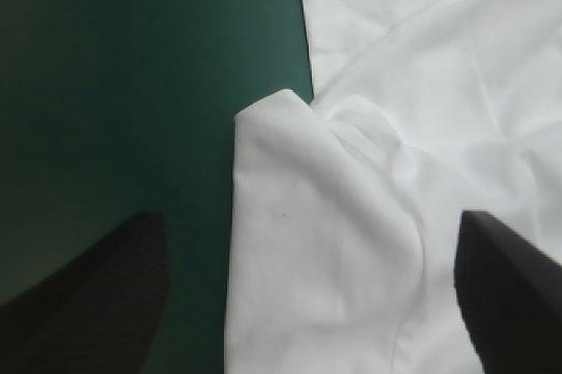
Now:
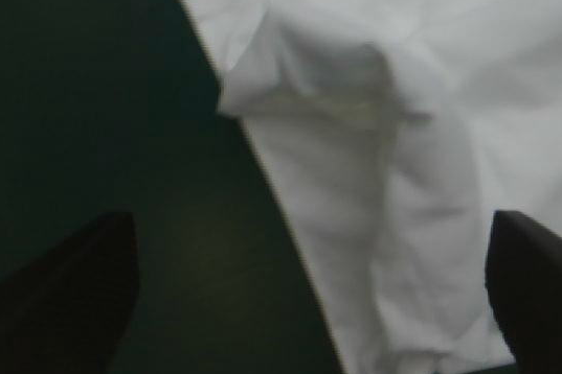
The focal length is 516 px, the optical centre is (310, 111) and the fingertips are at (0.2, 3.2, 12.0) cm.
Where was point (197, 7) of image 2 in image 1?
[317, 40]
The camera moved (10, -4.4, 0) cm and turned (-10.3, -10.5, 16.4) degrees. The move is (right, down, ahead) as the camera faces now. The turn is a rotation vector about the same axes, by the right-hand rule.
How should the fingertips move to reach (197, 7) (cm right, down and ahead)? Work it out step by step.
Match in image 1: (317, 40)
Lens distortion: small
With the camera's turn undone = (317, 40) rotated by (10.3, 10.5, -16.4) degrees = (379, -72)
Shift in x = 379 - 197 = 182 px
Pixels from centre = 379 - 310 = 69 px
Depth = (focal length * move right - pixels from centre * move ahead) / shift = (516 * 10 - 69 * 0) / 182 = (5160 - 0) / 182 = 5160 / 182 = 28.4 cm
Right of the camera = (x - centre x) * depth / focal length = (197 - 310) * 28.4 / 516 = -6.2 cm
Down from the camera = (y - centre y) * depth / focal length = (7 - 111) * 28.4 / 516 = -5.7 cm
From the fingertips = (right, down, depth) - fingertips = (-6.2, -5.7, 28.4) - (0.2, 3.2, 12.0) = (-6.4, -8.9, 16.4) cm
If I closed now, would that point be between the fingertips? no
